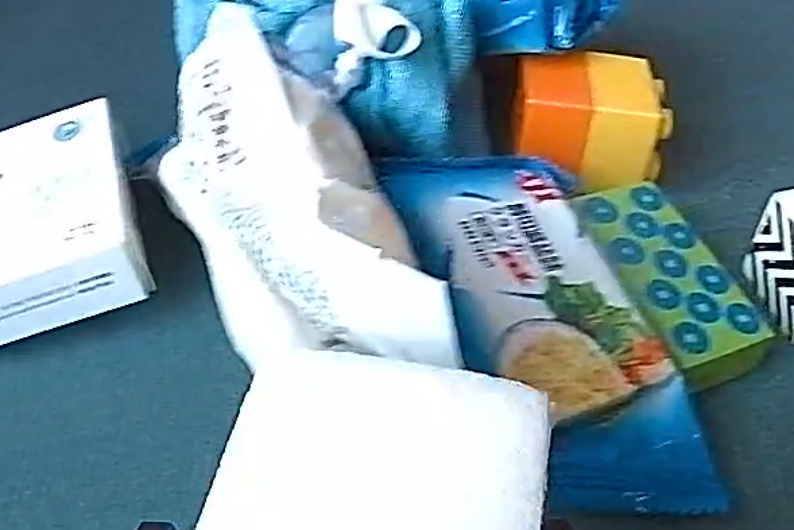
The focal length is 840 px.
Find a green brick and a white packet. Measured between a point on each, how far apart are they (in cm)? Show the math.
Green brick: pixel (709, 322), depth ≈ 18.8 cm
White packet: pixel (268, 177), depth ≈ 17.7 cm
Offset across the image ≈ 10.8 cm
Depth offset = 18.8 - 17.7 = 1.1 cm
Total distance = √(offset across the image² + depth offset²) = √(10.8² + 1.1²) = 10.9 cm
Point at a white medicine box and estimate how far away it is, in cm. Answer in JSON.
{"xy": [6, 238], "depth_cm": 19.3}
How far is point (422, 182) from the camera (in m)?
0.210
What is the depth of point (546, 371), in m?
0.171
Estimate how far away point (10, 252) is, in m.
0.189
